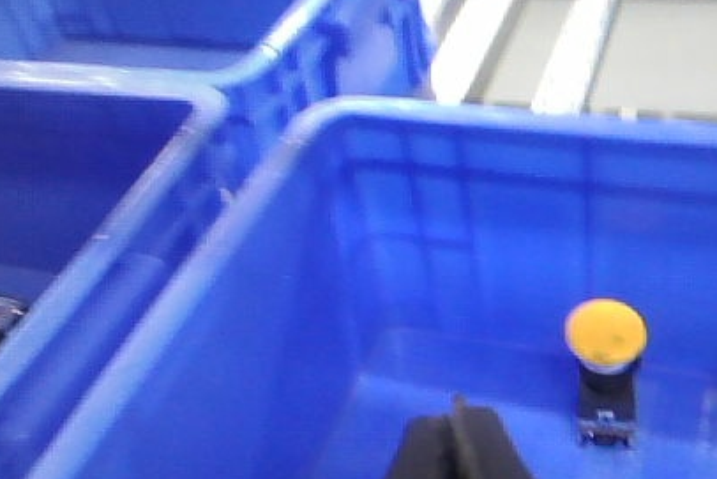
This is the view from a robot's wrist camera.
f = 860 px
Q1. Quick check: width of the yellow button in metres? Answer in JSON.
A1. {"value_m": 0.036}

